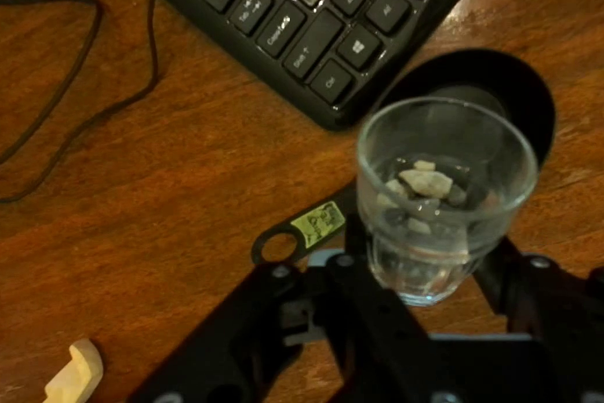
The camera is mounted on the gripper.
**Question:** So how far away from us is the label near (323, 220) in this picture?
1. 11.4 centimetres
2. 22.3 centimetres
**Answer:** 2.

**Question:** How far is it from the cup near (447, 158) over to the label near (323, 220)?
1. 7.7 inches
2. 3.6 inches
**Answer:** 2.

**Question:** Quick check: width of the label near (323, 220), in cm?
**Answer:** 1.6 centimetres

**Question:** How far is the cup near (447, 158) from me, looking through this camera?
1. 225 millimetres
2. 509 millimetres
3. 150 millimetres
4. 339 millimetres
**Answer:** 3.

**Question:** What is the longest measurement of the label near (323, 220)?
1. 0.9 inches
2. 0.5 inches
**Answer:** 1.

